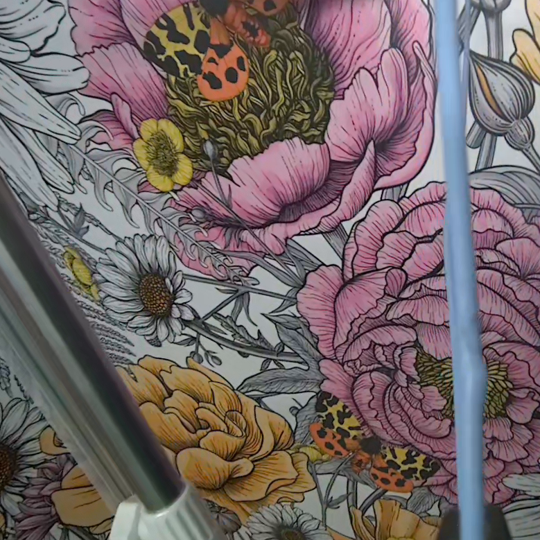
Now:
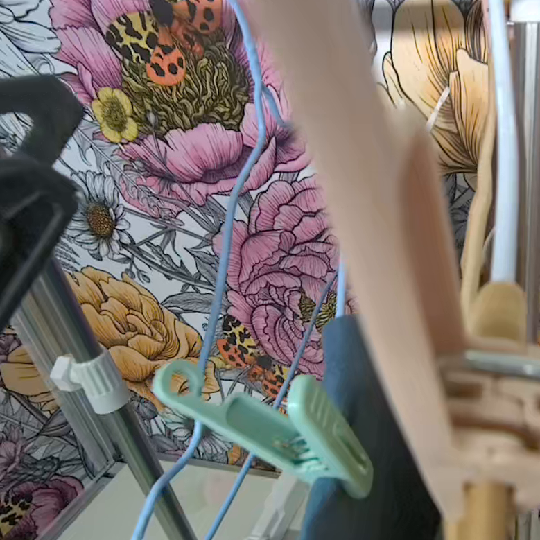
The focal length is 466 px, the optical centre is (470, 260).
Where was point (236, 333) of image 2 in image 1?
[333, 413]
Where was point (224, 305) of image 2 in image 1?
[317, 379]
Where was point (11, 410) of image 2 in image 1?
out of view
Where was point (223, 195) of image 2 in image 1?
[308, 235]
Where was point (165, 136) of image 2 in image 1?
[228, 170]
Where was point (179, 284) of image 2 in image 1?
[258, 361]
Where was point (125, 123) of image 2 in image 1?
[176, 162]
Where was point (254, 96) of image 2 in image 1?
[343, 88]
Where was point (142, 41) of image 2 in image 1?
[190, 45]
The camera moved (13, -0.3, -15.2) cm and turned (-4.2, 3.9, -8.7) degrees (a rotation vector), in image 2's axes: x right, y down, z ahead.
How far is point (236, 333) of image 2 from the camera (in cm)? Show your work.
Match in image 1: (333, 413)
Lens distortion: small, but non-square pixels can throw off triangulation
Depth: about 66.7 cm
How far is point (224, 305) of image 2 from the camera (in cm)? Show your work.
Match in image 1: (317, 379)
Lens distortion: small, but non-square pixels can throw off triangulation
Depth: about 64.6 cm
